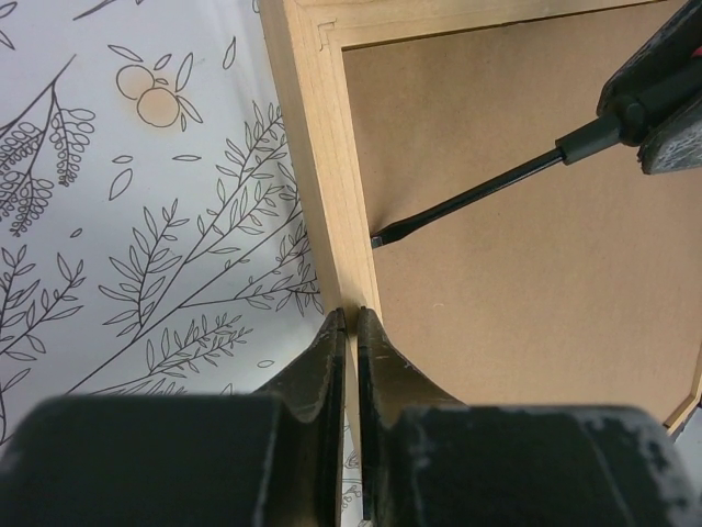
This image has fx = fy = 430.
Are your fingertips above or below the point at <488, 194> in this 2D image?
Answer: below
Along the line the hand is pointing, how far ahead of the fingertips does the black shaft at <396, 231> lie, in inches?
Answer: approx. 1.0 in
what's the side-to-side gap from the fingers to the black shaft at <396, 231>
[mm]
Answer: right 16 mm
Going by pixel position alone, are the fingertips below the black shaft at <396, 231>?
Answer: yes
